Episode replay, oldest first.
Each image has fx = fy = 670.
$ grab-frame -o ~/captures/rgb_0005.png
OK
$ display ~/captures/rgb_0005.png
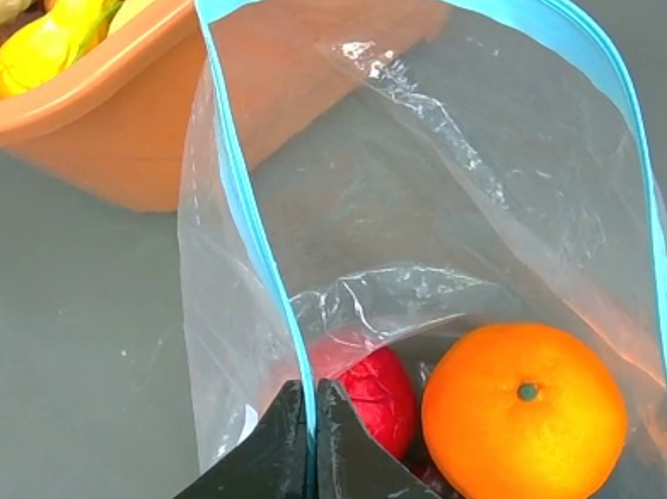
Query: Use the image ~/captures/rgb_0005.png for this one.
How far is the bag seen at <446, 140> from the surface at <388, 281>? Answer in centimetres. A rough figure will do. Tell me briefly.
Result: About 8 cm apart.
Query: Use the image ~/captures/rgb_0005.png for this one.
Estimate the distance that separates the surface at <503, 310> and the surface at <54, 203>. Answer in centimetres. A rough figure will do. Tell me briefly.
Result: Roughly 25 cm.
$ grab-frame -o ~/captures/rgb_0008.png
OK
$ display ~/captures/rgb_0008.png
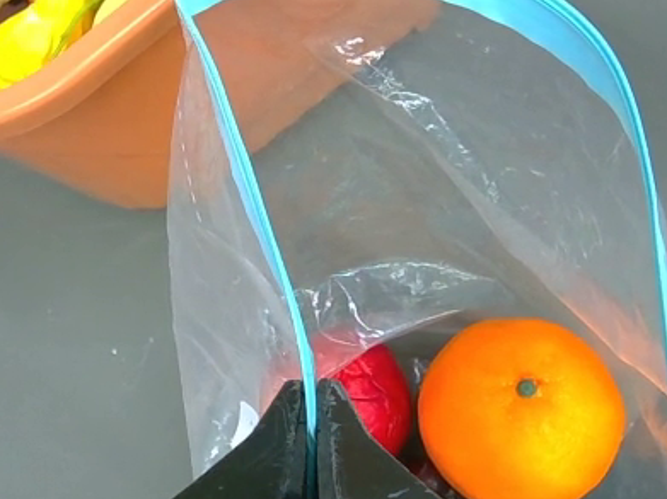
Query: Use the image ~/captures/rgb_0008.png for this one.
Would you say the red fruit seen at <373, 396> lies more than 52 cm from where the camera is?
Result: no
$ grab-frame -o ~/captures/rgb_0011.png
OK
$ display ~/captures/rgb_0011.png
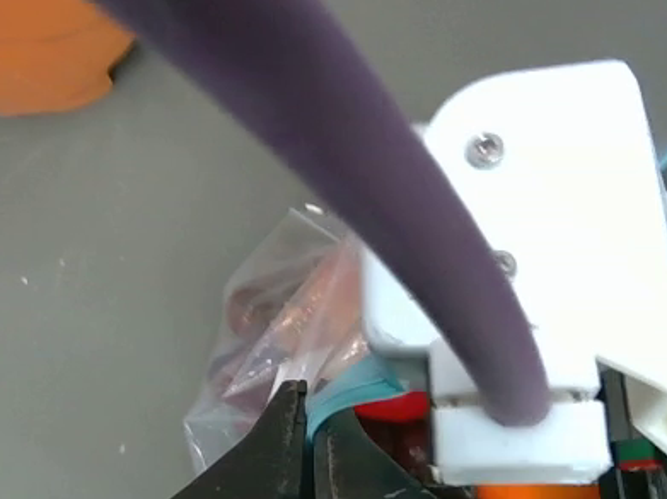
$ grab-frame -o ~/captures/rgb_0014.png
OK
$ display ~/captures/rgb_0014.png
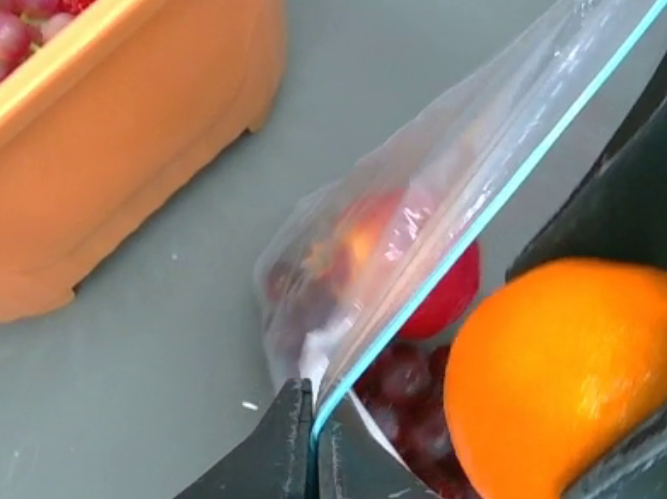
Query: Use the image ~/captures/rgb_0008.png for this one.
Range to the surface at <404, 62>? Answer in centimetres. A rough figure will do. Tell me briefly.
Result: Around 34 cm.
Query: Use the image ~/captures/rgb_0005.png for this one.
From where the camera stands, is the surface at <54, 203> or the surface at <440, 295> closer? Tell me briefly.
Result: That's the surface at <440, 295>.
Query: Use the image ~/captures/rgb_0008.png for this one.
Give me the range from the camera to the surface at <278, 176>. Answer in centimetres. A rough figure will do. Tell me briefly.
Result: 34 cm or so.
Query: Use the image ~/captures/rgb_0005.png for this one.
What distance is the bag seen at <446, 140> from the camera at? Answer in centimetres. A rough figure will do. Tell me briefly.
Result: About 34 cm from the camera.
